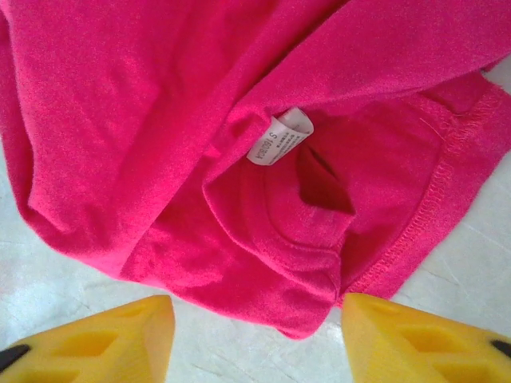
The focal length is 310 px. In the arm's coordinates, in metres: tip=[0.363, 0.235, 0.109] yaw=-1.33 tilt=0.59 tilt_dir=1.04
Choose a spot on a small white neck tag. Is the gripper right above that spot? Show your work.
Small white neck tag: at (279, 136)
Spot straight below the gripper: (299, 270)
Error right in the picture ≈ -0.010 m
Error up in the picture ≈ 0.057 m
Picture right, in the arm's axes = (cos(yaw), sin(yaw)) = (cos(-1.33), sin(-1.33)) = (0.238, -0.971)
Picture up, in the arm's axes = (-sin(yaw), cos(yaw)) = (0.971, 0.238)
Move = error right * picture right + error up * picture up = -0.010 * (0.238, -0.971) + 0.057 * (0.971, 0.238) = (0.053, 0.023) m
Goal = tip + move = (0.363, 0.235) + (0.053, 0.023) = (0.416, 0.258) m
Length of the move = sqrt(0.053^2 + 0.023^2) = 0.058 m
Lined up (within 0.02 m)? 0.058 >= 0.02, so no
